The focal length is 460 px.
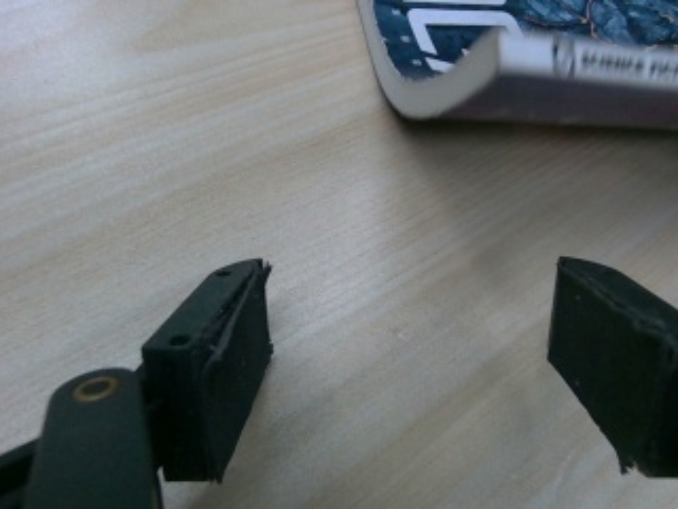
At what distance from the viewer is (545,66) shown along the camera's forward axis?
0.086 meters

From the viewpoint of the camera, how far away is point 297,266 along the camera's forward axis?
11.9cm

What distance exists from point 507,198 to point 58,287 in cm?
12.1

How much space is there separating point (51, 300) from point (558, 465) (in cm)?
12.3

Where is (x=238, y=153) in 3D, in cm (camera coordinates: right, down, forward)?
(-2.8, -2.8, 13.2)

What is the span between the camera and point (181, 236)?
120 mm

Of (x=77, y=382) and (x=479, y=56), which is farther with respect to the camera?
(x=479, y=56)

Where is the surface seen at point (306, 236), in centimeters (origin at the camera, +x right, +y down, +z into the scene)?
(-0.8, -0.5, 12.3)

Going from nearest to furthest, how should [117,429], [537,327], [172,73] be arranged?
[117,429]
[537,327]
[172,73]

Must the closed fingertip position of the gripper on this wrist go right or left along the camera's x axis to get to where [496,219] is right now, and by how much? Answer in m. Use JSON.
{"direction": "right", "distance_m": 0.028}

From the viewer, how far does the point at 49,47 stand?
0.141 m

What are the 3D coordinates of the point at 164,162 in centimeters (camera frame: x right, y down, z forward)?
(-4.7, -2.5, 12.8)

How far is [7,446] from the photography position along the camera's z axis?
0.316ft

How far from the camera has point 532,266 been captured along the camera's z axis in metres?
0.127

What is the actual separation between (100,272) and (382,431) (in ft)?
0.250

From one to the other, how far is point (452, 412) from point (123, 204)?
0.318ft

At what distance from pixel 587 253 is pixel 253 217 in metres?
0.097

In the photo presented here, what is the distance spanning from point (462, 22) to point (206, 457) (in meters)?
0.153

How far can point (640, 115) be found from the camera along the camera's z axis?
0.401 feet

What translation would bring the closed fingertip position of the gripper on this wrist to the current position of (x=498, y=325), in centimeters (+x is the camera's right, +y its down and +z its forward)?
(2.3, 1.1, 0.5)

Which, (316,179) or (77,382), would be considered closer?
(77,382)

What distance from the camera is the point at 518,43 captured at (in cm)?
8.5

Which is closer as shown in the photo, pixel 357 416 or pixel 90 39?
pixel 357 416

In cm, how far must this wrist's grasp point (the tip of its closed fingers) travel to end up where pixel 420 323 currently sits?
1.1

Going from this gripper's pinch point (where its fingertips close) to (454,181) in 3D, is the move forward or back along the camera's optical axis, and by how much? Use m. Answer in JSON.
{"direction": "forward", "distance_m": 0.024}

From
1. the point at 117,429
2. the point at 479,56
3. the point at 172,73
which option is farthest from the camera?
the point at 172,73

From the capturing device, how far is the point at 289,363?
4.27 inches
